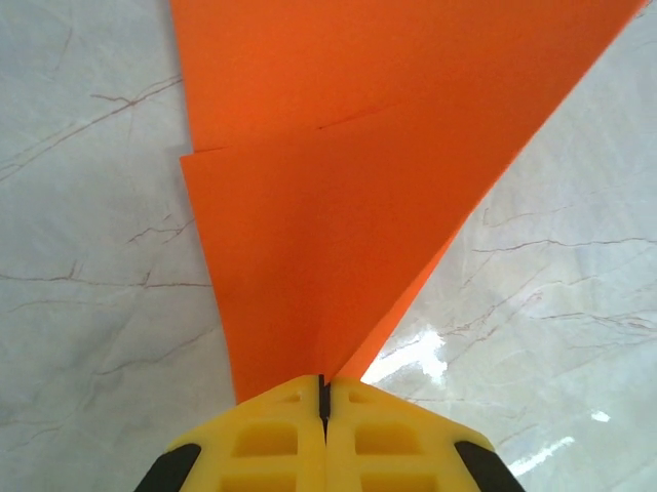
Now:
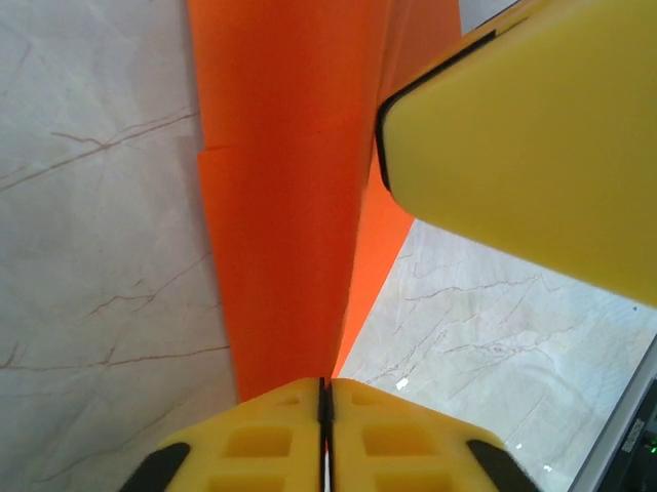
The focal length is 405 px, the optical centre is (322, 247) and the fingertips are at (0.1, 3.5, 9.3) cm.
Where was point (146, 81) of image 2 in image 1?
[163, 44]
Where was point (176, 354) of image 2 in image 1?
[204, 283]
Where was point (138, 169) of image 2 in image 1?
[161, 121]
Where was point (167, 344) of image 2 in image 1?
[196, 274]
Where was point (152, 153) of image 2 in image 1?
[172, 105]
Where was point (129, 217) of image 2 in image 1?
[156, 162]
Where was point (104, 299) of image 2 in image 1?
[139, 230]
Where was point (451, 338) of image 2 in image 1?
[550, 302]
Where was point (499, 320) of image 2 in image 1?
[635, 287]
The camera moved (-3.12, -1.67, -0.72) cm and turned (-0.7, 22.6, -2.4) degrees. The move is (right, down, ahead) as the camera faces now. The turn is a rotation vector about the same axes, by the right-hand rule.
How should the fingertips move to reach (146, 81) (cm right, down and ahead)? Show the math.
Match in image 1: (163, 44)
Lens distortion: small
Without the rotation = (163, 44) rotated by (0.7, -22.6, 2.4) degrees = (-59, -35)
Parallax in x = -59 − 146 = -205 px
Pixels from centre = -59 − 322 = -381 px
Depth = (focal length × move right − pixels from centre × move ahead) / parallax = (405 × (-3.12) − (-381) × (-0.72)) / (-205) = (-1263.6 − 274.32) / (-205) = -1537.92 / (-205) = 7.5 cm
Right of the camera = (x − centre x) × depth / focal length = (146 − 322) × 7.5 / 405 = -3.3 cm
Down from the camera = (y − centre y) × depth / focal length = (81 − 247) × 7.5 / 405 = -3.1 cm
From the fingertips = (right, down, depth) − fingertips = (-3.3, -3.1, 7.5) − (0.1, 3.5, 9.3) = (-3.4, -6.6, -1.8) cm
Is that point where the fingertips would close? no
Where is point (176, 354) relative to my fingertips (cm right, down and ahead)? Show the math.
Match in image 1: (204, 283)
Lens distortion: small
Without the rotation = (204, 283) rotated by (0.7, -22.6, 2.4) degrees = (-6, 276)
Parallax in x = -6 − 176 = -182 px
Pixels from centre = -6 − 322 = -328 px
Depth = (focal length × move right − pixels from centre × move ahead) / parallax = (405 × (-3.12) − (-328) × (-0.72)) / (-182) = (-1263.6 − 236.16) / (-182) = -1499.76 / (-182) = 8.2 cm
Right of the camera = (x − centre x) × depth / focal length = (176 − 322) × 8.2 / 405 = -3.0 cm
Down from the camera = (y − centre y) × depth / focal length = (354 − 247) × 8.2 / 405 = 2.2 cm
From the fingertips = (right, down, depth) − fingertips = (-3.0, 2.2, 8.2) − (0.1, 3.5, 9.3) = (-3.1, -1.3, -1.1) cm
Is that point where the fingertips would close? maybe
